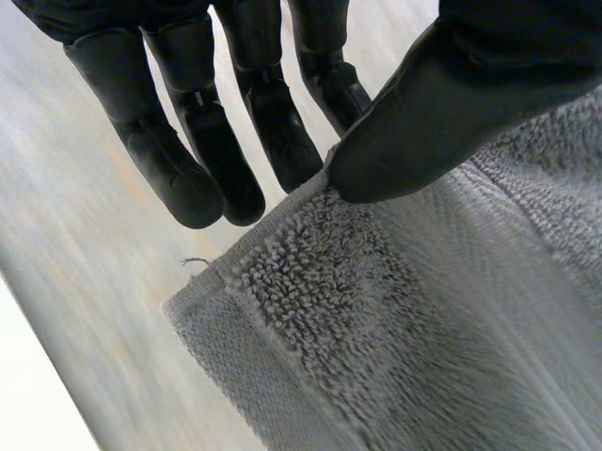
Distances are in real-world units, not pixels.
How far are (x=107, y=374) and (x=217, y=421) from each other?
6.66 inches

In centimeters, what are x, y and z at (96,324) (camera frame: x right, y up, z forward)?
(-29.1, -13.6, 51.8)

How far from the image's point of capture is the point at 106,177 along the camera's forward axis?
53.1 centimetres

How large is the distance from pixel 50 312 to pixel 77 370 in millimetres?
90

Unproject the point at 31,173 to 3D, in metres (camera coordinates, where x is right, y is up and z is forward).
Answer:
(-0.385, 0.079, 0.521)

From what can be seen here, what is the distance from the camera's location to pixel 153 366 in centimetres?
52.2

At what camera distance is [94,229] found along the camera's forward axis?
0.53 m

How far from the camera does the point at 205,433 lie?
52.2 centimetres

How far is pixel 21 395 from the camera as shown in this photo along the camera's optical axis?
491mm

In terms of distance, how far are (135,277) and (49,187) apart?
0.18 m

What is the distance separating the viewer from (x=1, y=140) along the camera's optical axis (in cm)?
51.8

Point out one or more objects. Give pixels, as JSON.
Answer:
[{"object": "short loose thread", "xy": [201, 259]}]

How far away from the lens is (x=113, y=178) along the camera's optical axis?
0.53 metres

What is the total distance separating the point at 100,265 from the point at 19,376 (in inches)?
6.94

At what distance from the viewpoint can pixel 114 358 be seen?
1.701 ft
